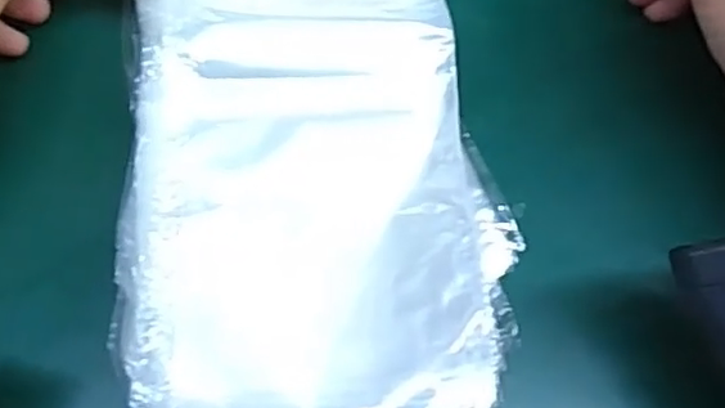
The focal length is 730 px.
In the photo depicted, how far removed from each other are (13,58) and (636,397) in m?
0.27

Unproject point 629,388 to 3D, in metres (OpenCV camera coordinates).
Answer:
(0.088, 0.059, 0.257)

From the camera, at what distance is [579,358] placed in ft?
0.86

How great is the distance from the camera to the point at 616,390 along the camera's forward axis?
0.26 meters

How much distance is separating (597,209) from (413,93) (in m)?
0.08

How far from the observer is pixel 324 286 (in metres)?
0.25

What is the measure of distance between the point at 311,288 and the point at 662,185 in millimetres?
138

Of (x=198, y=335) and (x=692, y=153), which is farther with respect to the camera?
(x=692, y=153)

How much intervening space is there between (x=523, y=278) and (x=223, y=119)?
124 mm

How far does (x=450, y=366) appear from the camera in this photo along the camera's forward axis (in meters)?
0.23

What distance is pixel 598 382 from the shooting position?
25.9 cm

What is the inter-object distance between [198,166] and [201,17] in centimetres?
6.2

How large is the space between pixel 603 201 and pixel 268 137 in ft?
0.42

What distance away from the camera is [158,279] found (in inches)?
9.27

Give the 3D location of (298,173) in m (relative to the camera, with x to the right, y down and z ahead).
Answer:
(-0.024, -0.012, 0.265)

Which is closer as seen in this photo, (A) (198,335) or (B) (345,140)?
(A) (198,335)

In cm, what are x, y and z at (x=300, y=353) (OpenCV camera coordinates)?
(-2.1, 4.6, 24.0)

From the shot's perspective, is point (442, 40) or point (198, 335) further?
point (442, 40)

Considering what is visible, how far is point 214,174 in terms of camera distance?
0.849 ft

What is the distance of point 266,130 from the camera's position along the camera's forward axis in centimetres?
26.9

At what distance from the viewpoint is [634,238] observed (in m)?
0.27
